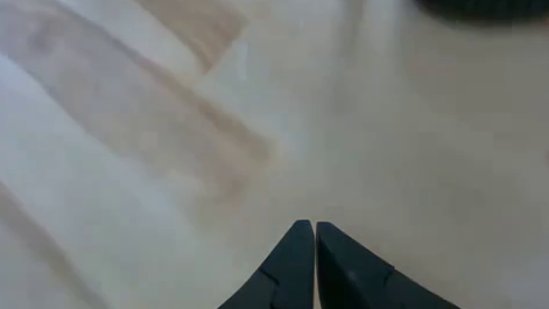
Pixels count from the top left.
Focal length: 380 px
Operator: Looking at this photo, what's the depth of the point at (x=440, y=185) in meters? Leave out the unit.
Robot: 0.128
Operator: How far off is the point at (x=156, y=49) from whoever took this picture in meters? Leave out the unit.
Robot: 0.185
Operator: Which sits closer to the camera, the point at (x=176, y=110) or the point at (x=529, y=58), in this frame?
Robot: point at (x=529, y=58)
